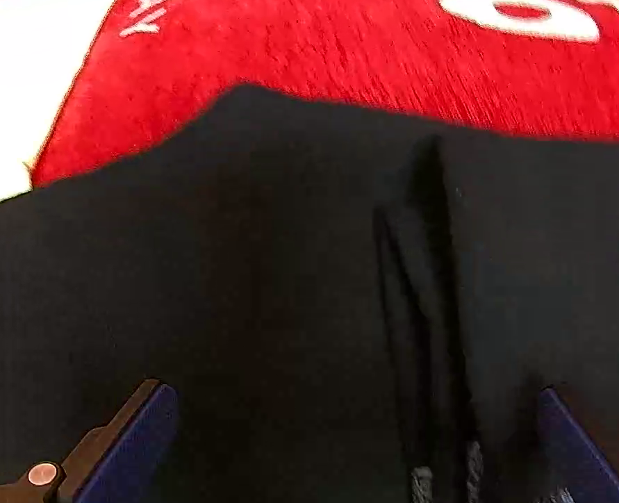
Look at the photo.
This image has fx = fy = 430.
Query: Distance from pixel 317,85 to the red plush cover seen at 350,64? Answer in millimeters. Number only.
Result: 24
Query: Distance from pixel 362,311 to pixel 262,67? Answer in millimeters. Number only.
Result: 154
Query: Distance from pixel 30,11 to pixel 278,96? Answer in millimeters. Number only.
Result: 339
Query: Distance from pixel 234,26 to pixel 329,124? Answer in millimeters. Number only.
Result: 142
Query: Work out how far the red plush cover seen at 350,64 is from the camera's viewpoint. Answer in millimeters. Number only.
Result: 217
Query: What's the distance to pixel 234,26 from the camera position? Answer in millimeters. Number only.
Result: 246
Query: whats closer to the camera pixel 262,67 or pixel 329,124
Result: pixel 329,124
